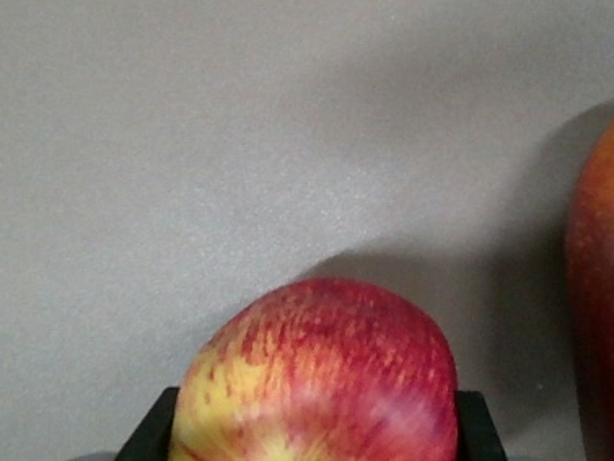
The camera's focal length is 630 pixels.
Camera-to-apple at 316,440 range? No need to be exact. 0.13m
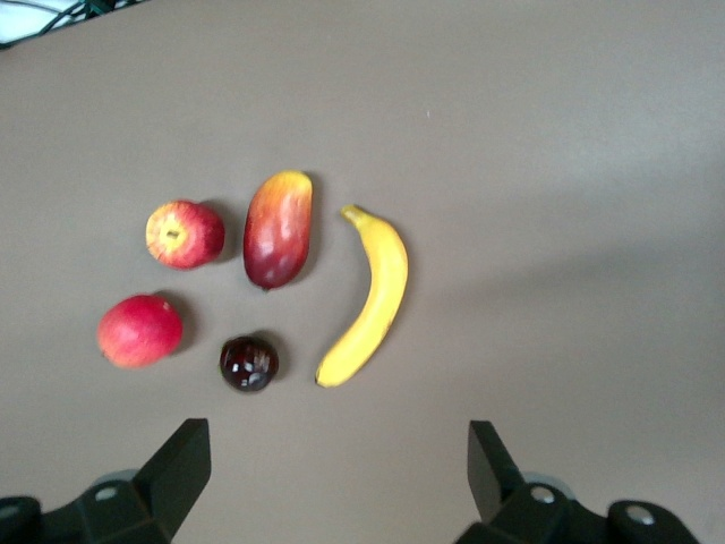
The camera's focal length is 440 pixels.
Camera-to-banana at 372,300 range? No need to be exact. 0.44m
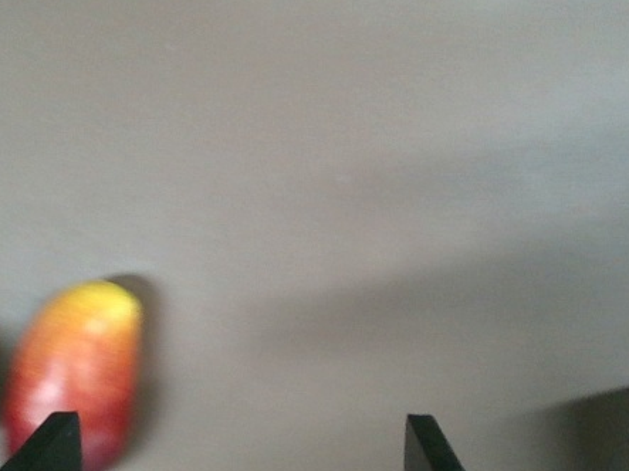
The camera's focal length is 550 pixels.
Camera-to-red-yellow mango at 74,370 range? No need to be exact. 0.27m
